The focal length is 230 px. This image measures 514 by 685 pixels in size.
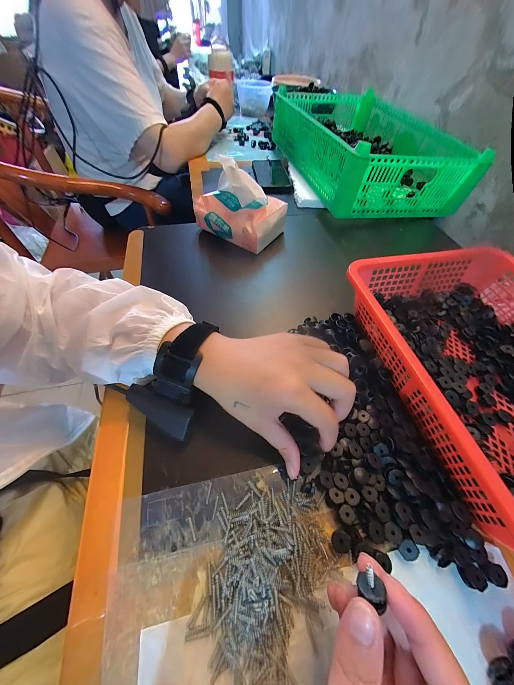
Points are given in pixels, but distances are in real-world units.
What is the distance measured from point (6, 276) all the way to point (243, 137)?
2.631 ft

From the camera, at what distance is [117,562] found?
17.4 centimetres

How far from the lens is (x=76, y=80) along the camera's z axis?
0.501 meters

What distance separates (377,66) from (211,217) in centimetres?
82.6

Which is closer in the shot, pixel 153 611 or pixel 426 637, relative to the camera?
pixel 426 637

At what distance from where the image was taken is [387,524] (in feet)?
0.613

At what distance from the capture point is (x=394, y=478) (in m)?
0.198

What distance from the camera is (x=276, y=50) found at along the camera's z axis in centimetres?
140.7

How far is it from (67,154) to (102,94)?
123.4 centimetres

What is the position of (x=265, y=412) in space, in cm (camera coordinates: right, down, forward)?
(0.7, 5.5, 18.4)

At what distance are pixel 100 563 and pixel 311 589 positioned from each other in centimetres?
15.5

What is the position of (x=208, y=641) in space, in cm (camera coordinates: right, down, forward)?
(-3.2, 19.6, 15.3)

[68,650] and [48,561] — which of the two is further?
[48,561]

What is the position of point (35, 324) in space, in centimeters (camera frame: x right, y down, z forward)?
(-22.4, -1.8, 23.6)

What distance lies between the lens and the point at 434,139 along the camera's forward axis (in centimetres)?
52.7

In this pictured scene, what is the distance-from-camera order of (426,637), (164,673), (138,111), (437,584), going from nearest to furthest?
(426,637) < (164,673) < (437,584) < (138,111)

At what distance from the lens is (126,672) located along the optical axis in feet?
0.480

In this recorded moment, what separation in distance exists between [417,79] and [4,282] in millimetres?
967

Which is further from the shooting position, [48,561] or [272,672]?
[48,561]

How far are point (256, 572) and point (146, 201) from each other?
2.658 feet

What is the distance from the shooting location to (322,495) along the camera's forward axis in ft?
0.664

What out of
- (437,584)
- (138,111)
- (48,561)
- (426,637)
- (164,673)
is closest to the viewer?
(426,637)

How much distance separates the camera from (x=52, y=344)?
0.809ft
